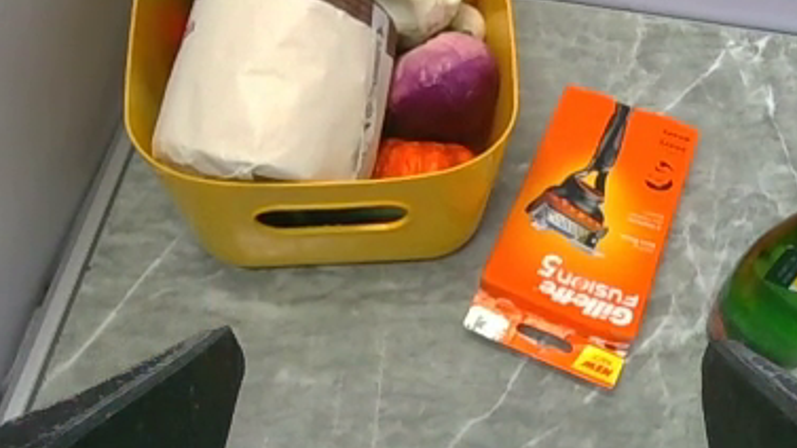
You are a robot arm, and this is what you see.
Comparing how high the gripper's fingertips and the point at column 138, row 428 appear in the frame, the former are higher.
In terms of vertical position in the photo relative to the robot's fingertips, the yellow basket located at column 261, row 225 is further up.
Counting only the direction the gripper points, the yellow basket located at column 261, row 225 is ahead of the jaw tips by 8.6 inches.
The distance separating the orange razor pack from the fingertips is 14.3 inches.
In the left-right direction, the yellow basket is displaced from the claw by 5.1 inches left.
